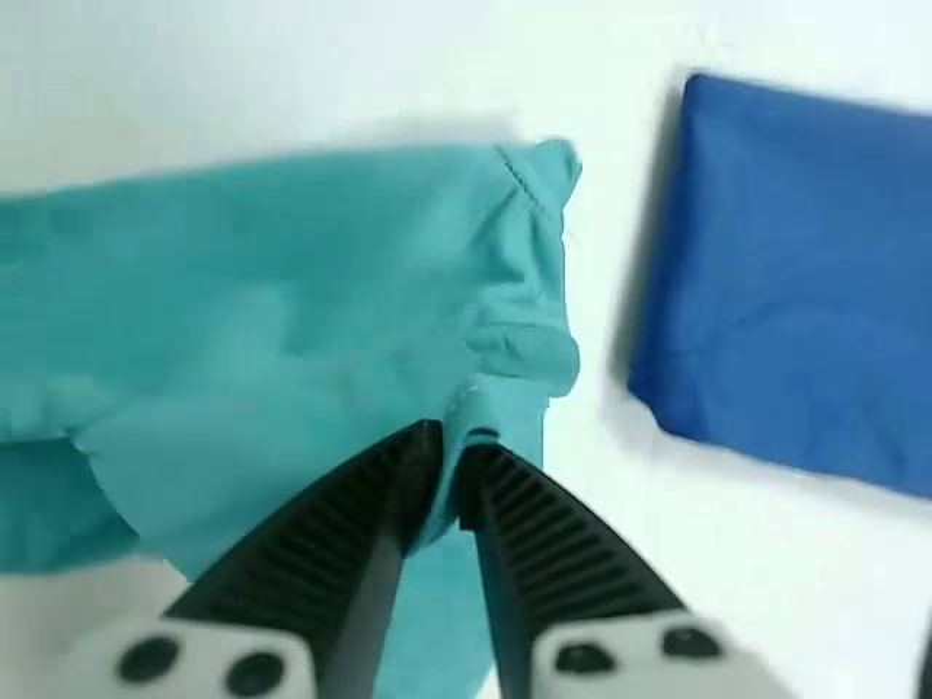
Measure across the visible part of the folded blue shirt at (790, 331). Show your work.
Physical size ≈ 13.7 cm
Edges: (767, 460), (833, 99)
Size in pixels = √((833 − 767)² + (460 − 99)²) = 367 px
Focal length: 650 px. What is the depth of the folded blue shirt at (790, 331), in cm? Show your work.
Distance = focal length × physical size ÷ size in pixels = 650 × 13.7 ÷ 367 = 24.3 cm
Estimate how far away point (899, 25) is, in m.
0.260
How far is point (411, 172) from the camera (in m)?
0.241
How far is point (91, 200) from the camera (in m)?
0.237
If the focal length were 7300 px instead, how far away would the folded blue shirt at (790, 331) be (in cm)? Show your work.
Distance = focal length × physical size ÷ size in pixels = 7300 × 13.7 ÷ 367 = 272.5 cm
